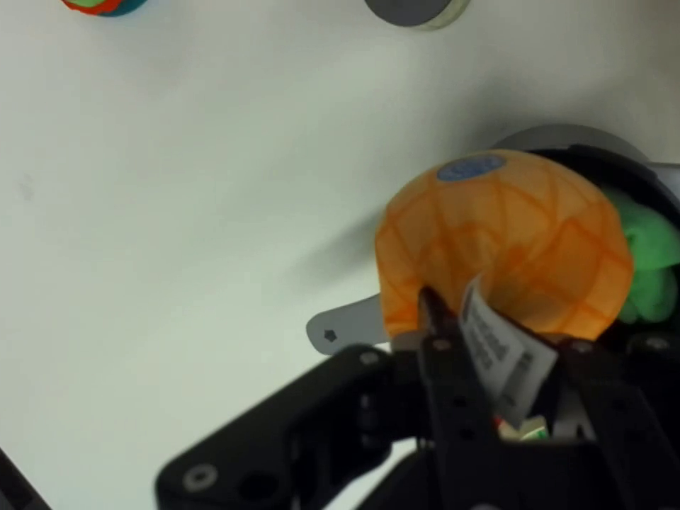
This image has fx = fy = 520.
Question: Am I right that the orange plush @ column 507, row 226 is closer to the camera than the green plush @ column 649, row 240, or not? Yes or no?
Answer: Yes.

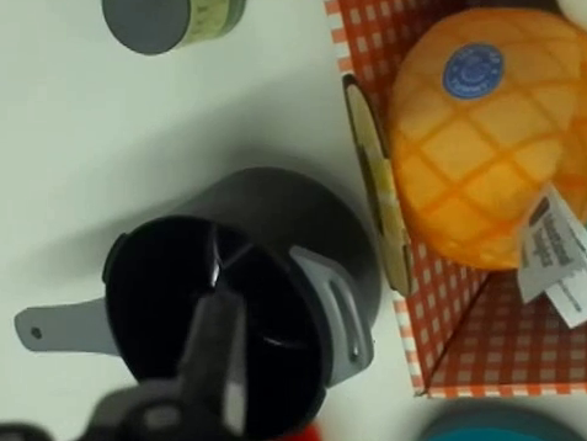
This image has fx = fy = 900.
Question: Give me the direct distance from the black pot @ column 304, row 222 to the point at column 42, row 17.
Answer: 19.7 centimeters.

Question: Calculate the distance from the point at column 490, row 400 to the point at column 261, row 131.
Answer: 18.1 centimeters.

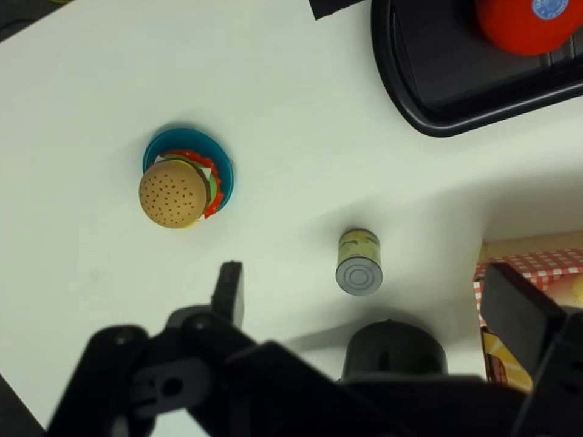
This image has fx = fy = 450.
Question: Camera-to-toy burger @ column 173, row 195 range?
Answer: 40.9 centimeters.

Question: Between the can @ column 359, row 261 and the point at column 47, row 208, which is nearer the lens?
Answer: The can @ column 359, row 261.

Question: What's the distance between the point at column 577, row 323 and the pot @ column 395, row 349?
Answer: 35.3 centimeters.

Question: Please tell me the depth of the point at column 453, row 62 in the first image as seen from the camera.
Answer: 27.6 centimeters.

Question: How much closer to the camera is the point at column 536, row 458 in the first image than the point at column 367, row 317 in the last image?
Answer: 42.4 centimeters.

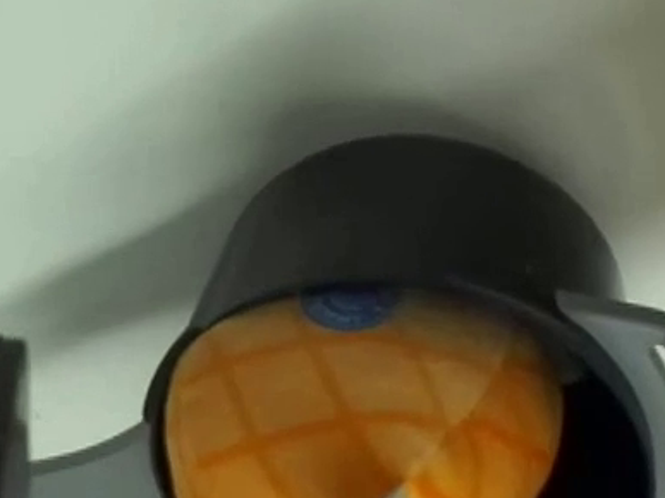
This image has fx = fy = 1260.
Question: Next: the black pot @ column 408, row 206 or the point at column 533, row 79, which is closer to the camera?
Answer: The black pot @ column 408, row 206.

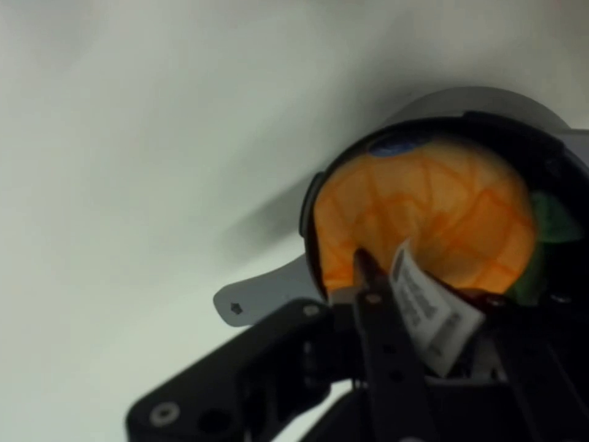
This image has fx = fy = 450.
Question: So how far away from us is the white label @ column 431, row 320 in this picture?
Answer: 11.4 centimeters.

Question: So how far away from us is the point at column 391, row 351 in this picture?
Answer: 9.7 centimeters.

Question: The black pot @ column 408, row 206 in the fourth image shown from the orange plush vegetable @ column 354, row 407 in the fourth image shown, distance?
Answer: 5.7 centimeters.

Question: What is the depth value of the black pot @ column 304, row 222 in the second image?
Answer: 40.3 centimeters.

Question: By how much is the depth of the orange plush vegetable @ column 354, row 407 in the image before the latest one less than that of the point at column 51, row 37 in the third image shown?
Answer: 16.7 centimeters.

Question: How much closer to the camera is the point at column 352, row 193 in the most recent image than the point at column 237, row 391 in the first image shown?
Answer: 24.6 centimeters.

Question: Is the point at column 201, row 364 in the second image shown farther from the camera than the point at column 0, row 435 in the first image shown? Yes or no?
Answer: No.

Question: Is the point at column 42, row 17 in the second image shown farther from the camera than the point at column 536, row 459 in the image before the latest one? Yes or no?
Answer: Yes.

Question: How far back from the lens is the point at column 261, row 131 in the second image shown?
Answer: 46.3 centimeters.

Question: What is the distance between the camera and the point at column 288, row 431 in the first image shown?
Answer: 9.7 centimeters.

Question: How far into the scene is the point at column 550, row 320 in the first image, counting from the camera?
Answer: 15.6 centimeters.

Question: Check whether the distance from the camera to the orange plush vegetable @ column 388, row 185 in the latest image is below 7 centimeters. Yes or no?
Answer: No.

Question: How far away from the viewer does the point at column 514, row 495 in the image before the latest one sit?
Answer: 28.1 centimeters.

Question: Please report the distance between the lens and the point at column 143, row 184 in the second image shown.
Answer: 49.7 centimeters.

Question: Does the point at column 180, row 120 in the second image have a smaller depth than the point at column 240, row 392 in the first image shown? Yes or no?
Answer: No.

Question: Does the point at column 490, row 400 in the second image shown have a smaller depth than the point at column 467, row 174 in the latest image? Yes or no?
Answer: No.

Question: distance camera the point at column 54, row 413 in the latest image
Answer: 41.5 centimeters.

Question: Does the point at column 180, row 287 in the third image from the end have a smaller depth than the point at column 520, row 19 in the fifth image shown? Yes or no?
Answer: No.

